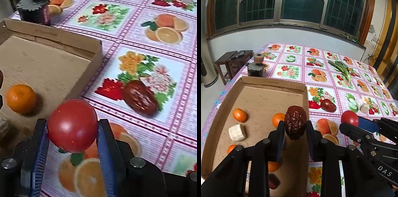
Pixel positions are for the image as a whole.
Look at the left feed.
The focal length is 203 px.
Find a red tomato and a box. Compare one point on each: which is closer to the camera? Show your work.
Red tomato: pixel (72, 125), depth ≈ 10.7 cm
Box: pixel (59, 37), depth ≈ 30.1 cm
Depths: 10.7 < 30.1
Closer to the camera: red tomato
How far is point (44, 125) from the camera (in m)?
0.11
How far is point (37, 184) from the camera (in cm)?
7.6
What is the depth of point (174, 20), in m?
0.32
